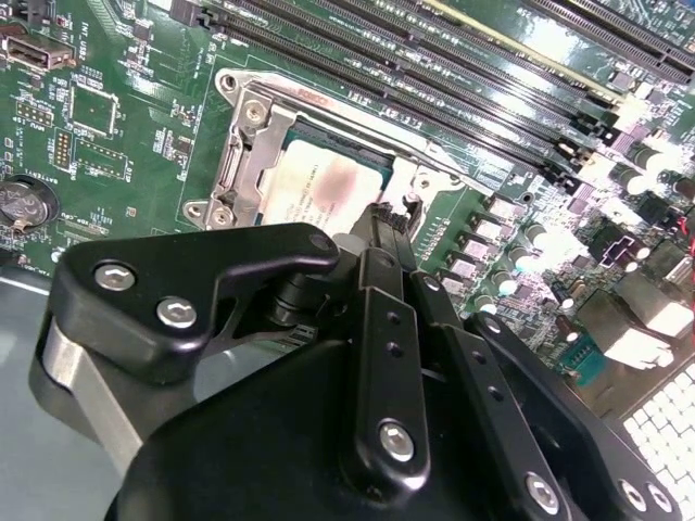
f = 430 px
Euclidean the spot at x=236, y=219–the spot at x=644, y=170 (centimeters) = 16.3
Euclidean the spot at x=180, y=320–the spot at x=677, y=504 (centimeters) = 10.2
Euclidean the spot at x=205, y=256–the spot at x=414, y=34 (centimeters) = 10.6
